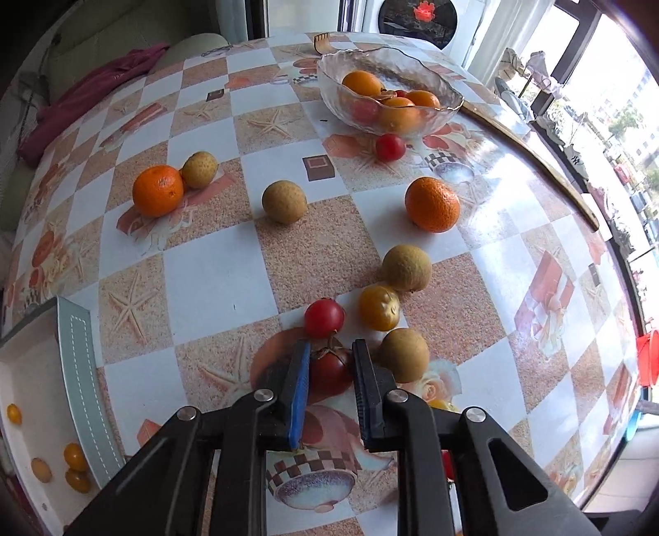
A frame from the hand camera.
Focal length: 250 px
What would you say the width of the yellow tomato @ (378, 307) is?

roughly 2.1 cm

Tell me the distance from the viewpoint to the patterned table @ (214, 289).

13.6 cm.

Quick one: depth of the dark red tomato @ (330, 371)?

11.6 cm, roughly.

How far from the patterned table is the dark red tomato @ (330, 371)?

Roughly 8.0 cm in a straight line.

